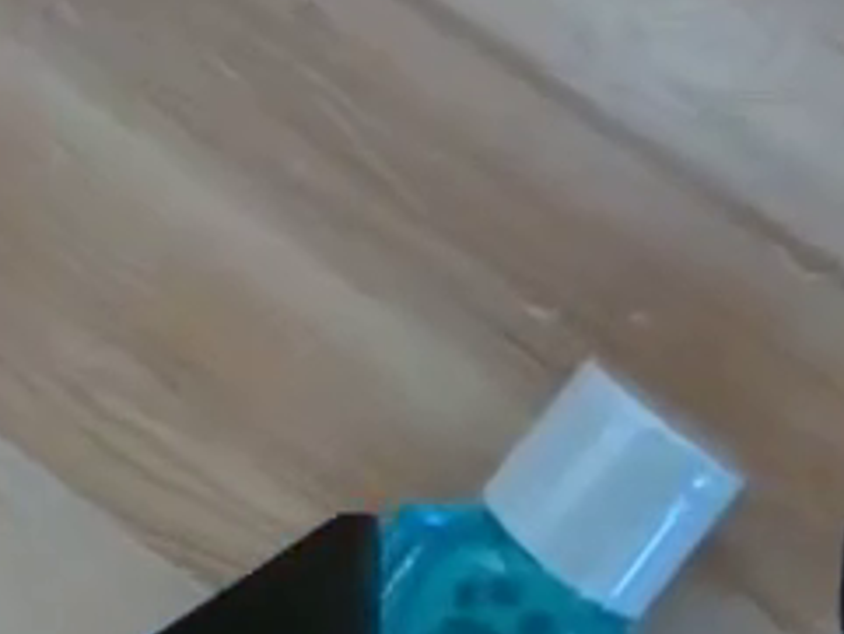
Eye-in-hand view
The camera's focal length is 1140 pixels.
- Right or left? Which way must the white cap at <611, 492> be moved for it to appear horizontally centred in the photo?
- Left.
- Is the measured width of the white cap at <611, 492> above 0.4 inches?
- Yes.
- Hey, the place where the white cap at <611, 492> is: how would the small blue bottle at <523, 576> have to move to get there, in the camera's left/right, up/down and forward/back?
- 0.4 inches right, 0.4 inches up, 0.2 inches back.
